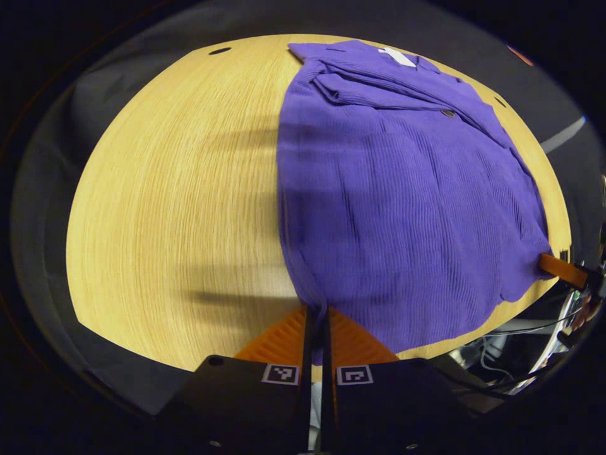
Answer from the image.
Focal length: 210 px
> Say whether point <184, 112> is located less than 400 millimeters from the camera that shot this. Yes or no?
yes
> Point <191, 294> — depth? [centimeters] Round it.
15 centimeters
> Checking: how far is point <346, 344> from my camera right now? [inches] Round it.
4 inches
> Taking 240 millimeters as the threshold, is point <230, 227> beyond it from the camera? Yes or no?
no
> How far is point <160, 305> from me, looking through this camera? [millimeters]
149 millimeters
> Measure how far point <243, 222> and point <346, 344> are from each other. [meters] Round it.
0.13 meters
